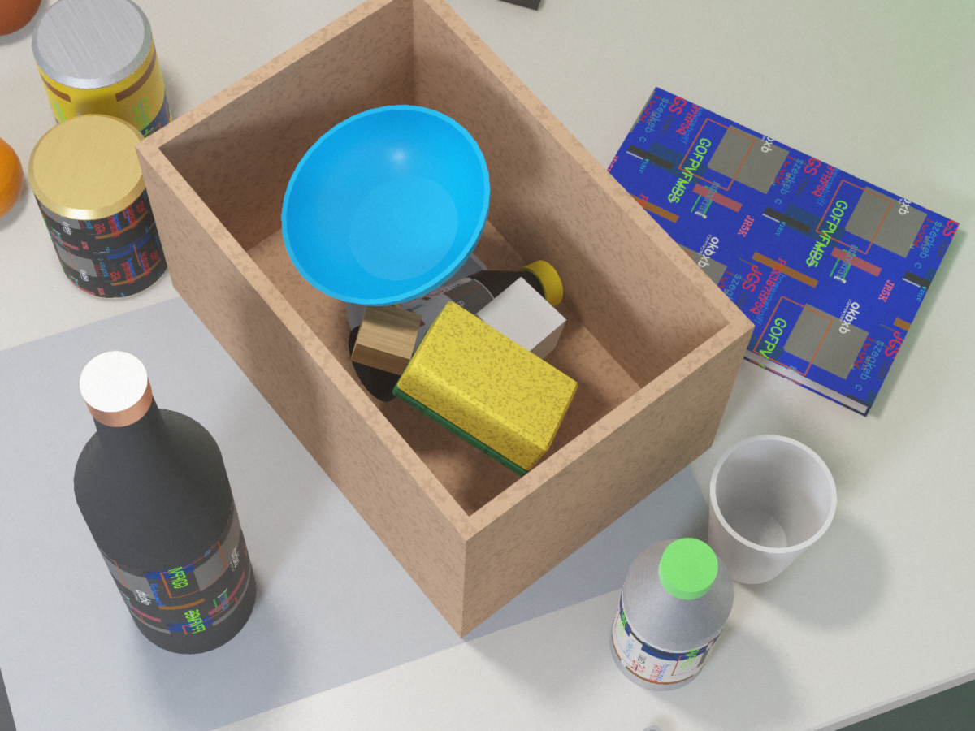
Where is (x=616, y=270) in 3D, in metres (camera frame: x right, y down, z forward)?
(0.076, -0.056, 1.073)

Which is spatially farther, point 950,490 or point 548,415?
point 950,490

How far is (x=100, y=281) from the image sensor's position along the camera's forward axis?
114.7 cm

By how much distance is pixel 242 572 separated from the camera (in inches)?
40.31

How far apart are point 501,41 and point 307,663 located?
461 millimetres

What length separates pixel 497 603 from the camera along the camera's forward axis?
1.076 m

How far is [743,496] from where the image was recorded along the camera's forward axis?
43.47 inches

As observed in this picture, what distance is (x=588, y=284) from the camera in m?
1.122

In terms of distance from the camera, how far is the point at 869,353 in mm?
1154

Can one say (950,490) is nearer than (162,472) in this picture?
No

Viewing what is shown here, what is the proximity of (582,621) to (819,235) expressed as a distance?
1.001 feet

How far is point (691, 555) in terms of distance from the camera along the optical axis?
3.151ft

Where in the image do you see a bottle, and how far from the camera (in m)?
(162,512), 0.891 m

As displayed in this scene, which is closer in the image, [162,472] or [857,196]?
[162,472]

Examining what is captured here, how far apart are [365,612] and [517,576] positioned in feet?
0.323

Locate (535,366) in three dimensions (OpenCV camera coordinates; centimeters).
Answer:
(2.7, 0.1, 101.7)

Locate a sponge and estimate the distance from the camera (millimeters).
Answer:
[486,389], 991 millimeters

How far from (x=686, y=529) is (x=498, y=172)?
0.820 feet

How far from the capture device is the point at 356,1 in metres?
1.278
